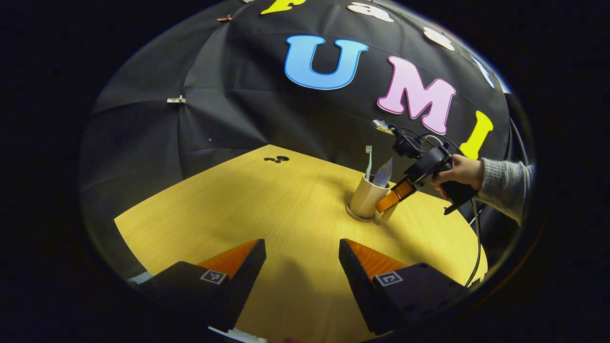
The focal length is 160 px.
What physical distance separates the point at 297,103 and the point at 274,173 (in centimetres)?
35.7

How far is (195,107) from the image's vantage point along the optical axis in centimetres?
49.1

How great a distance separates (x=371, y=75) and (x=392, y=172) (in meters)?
0.498

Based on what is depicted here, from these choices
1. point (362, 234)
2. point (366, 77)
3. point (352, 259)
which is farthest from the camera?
point (366, 77)

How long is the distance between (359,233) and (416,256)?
17.0 cm

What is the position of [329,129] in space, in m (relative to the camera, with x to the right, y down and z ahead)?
(0.105, -0.220, 0.618)

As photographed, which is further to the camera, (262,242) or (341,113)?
(341,113)

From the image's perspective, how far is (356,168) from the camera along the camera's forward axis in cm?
69.3

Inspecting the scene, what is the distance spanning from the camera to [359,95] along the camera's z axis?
19.31 inches

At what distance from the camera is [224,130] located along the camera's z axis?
2.054 ft

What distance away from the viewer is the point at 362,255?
0.351 feet

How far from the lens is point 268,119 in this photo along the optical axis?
64.1 cm

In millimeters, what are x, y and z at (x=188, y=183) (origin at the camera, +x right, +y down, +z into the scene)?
(-302, 24, 311)

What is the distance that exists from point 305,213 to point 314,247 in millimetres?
105

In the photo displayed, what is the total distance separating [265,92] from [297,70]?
178 millimetres

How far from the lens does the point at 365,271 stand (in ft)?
0.271

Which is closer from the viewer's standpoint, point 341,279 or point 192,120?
point 341,279

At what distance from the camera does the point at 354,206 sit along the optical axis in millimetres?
375

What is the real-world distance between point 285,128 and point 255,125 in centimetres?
14.6

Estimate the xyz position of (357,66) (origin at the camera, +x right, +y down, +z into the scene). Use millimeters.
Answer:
(200, -472, 415)

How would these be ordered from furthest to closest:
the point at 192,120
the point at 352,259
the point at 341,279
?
the point at 192,120 > the point at 341,279 > the point at 352,259

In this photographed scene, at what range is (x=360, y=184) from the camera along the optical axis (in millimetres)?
366

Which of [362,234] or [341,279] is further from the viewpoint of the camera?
[362,234]
